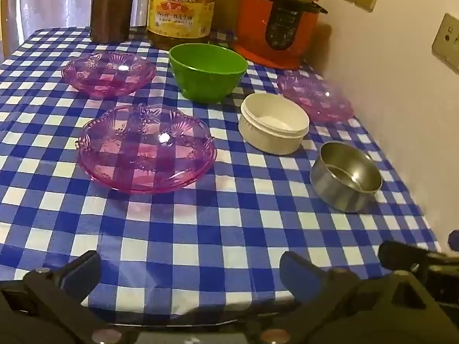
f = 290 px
Compared to 30 cm, is the green bowl located at (202, 81) wider? Write 1 for yes and 0 for no.
=> 0
Depth of the pink bowl located at (101, 76) from the viewer?
=> 54.4 cm
Which has the larger distance to the camera, the red cooker located at (279, 9) or the green bowl located at (202, 81)?
=> the red cooker
